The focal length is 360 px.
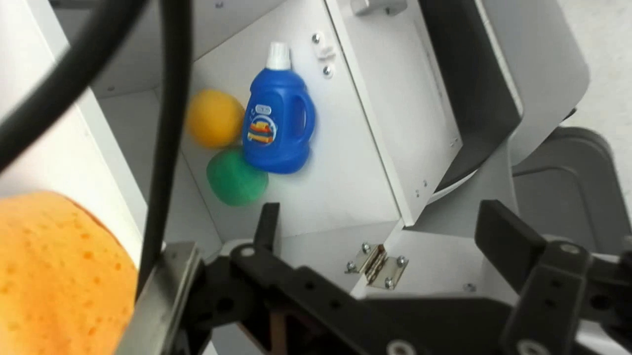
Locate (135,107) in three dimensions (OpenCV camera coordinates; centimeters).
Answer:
(-22.5, -8.8, 45.2)

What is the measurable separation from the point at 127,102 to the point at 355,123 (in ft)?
0.940

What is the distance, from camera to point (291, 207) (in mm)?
426

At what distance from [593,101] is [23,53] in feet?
3.677

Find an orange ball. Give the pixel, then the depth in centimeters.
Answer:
(216,118), 37.2 centimeters

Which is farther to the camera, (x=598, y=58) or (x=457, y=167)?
(x=598, y=58)

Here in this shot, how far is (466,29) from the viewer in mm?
523

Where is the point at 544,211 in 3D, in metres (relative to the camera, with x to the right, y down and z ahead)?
(0.482, 0.069, 0.766)

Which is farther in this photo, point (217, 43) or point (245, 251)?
point (217, 43)

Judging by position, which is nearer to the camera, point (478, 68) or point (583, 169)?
point (478, 68)

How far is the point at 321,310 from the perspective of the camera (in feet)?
0.268

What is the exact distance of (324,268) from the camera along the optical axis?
0.334 metres

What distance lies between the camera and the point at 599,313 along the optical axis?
11.4 centimetres

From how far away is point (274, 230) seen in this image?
0.130 metres

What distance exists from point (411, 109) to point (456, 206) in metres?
0.132

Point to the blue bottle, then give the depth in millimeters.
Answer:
[277, 118], 345 millimeters

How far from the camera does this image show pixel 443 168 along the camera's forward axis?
1.556 feet

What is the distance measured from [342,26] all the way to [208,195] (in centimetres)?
28.6

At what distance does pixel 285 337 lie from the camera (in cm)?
9.9
